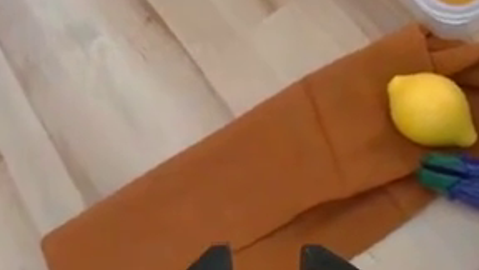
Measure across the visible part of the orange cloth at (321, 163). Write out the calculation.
Real size ≈ 12.6 cm
Endpoints: (279, 93), (371, 244)
Apparent size = √((371 − 279)² + (244 − 93)²) = 177 px
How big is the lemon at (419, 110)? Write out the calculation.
Real size ≈ 4.7 cm
Endpoints: (391, 110), (469, 110)
Apparent size = 469 − 391 = 78 px
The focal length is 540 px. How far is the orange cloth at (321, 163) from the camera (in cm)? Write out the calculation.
Distance = focal length × real size ÷ apparent size = 540 × 12.6 ÷ 177 = 38.4 cm
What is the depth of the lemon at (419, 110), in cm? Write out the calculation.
Distance = focal length × real size ÷ apparent size = 540 × 4.7 ÷ 78 = 32.5 cm
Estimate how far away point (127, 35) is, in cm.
47.3
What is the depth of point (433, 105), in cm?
33.6
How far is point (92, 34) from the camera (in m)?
0.486
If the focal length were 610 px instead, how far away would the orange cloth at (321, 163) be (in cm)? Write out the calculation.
Distance = focal length × real size ÷ apparent size = 610 × 12.6 ÷ 177 = 43.4 cm
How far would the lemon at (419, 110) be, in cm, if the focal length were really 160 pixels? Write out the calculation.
Distance = focal length × real size ÷ apparent size = 160 × 4.7 ÷ 78 = 9.6 cm
